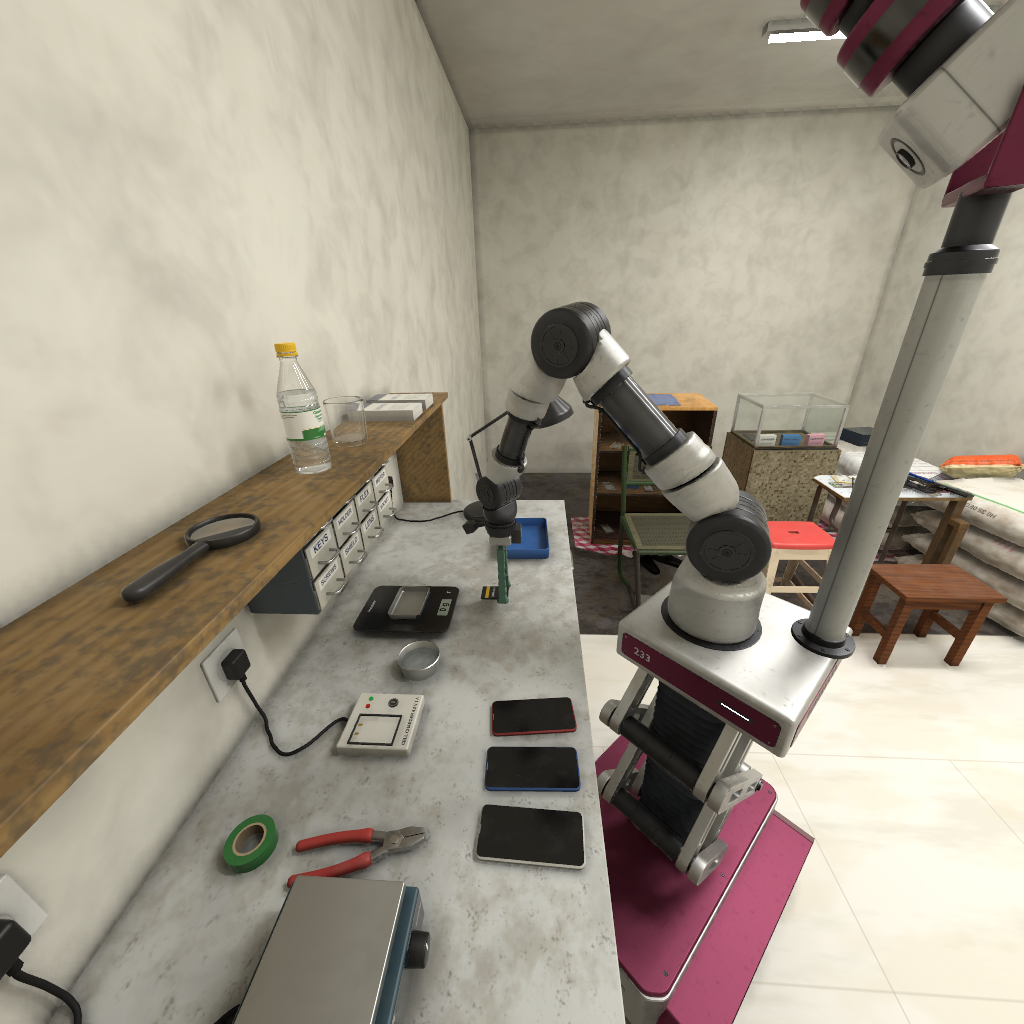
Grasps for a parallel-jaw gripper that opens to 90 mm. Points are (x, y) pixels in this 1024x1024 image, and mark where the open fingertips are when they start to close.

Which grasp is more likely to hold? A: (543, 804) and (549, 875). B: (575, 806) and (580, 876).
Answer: A

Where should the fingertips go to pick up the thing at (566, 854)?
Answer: [[522, 872], [540, 804]]

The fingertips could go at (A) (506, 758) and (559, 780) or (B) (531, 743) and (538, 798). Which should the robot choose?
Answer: B

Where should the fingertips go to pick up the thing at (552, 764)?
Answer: [[531, 798], [532, 743]]

